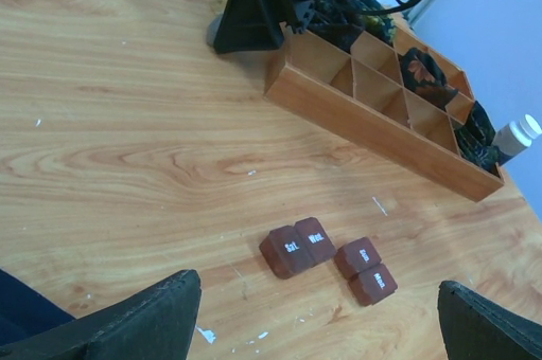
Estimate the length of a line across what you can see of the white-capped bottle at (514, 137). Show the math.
Actual span: about 4.9 cm
Edge pixels: (506, 125), (523, 150)
Span in the image = sqrt((523 - 506)^2 + (150 - 125)^2) = 30 px
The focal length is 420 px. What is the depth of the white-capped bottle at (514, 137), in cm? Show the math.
Distance = focal length * actual span / span in the image = 420 * 4.9 / 30 = 68.6 cm
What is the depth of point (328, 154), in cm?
46.0
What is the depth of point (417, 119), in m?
0.579
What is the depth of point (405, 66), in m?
0.553
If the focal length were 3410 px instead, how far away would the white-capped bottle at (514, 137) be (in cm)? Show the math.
Distance = focal length * actual span / span in the image = 3410 * 4.9 / 30 = 557.0 cm
